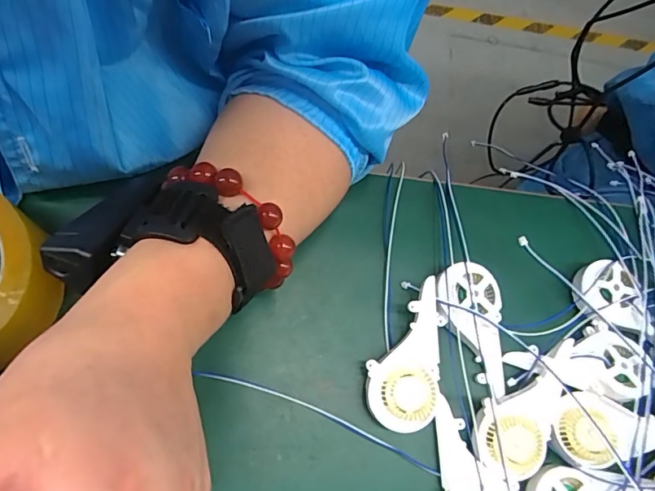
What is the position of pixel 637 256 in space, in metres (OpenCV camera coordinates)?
(0.228, 0.008, 0.344)

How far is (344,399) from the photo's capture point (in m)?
0.291

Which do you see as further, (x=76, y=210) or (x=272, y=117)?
(x=76, y=210)

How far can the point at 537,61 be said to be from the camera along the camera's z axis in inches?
54.61

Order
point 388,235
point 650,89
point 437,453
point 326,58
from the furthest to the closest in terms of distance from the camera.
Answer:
point 650,89
point 388,235
point 437,453
point 326,58

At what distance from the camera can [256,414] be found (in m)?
0.282

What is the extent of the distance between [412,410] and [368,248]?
10.8 cm

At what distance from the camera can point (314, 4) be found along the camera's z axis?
0.230 metres

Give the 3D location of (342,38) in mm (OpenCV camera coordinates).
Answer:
(8, -108, 242)

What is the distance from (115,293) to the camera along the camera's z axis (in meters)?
0.186

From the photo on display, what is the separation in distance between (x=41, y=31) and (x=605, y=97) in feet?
2.069

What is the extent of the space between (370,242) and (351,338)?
2.67 inches

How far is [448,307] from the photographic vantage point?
297 mm

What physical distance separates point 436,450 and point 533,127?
986 millimetres

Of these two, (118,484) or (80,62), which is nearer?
(118,484)

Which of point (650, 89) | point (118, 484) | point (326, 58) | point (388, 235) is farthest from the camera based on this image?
point (650, 89)

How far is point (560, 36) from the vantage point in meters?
1.462

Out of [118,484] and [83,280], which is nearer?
[118,484]

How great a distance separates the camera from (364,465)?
11.09 inches

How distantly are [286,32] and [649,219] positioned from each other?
1.045 feet

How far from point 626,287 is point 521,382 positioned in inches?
3.97

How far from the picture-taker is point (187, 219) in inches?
8.27

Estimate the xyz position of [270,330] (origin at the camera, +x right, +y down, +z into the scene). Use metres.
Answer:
(-0.037, 0.055, 0.296)
